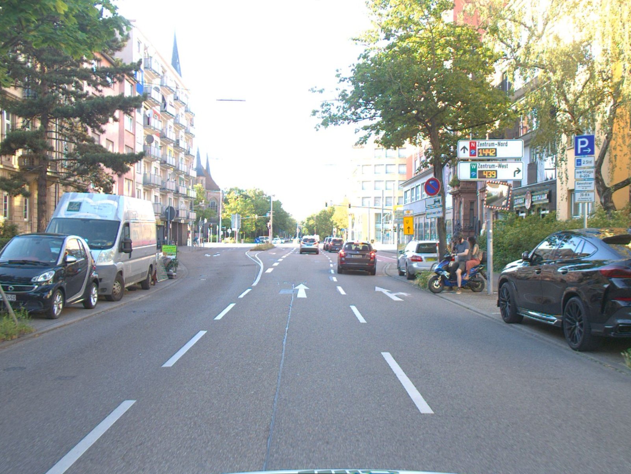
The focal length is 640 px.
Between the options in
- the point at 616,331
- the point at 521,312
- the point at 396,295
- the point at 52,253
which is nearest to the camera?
the point at 616,331

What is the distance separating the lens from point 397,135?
23.0m

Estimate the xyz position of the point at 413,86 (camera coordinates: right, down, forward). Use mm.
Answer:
(3035, -4408, 19623)

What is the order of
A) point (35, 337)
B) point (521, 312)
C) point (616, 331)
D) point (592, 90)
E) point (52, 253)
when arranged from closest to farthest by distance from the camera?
point (616, 331), point (35, 337), point (521, 312), point (52, 253), point (592, 90)

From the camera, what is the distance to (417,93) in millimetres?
17363

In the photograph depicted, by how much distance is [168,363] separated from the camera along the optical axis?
25.5ft

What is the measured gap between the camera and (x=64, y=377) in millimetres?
7126

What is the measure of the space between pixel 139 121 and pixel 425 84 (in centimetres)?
5021

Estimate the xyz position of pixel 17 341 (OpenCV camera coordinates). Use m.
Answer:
(-4.44, 1.48, 9.51)

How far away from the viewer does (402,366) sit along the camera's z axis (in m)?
7.57

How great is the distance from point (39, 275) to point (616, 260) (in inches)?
384

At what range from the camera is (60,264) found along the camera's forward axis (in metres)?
12.3

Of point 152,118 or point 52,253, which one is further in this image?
point 152,118

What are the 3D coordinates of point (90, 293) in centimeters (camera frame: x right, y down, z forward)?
(-484, 116, 1372)

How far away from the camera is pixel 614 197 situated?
78.1 feet

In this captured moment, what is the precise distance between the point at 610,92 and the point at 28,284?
17788 millimetres

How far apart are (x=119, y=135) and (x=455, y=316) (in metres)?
49.6

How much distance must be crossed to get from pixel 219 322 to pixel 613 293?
6.50 m

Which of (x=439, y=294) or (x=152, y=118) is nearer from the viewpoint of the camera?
(x=439, y=294)

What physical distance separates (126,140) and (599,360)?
54.6 metres

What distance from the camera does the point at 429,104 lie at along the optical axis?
17.6 metres

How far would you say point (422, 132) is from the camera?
76.3 feet

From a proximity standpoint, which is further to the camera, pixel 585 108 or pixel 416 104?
pixel 585 108
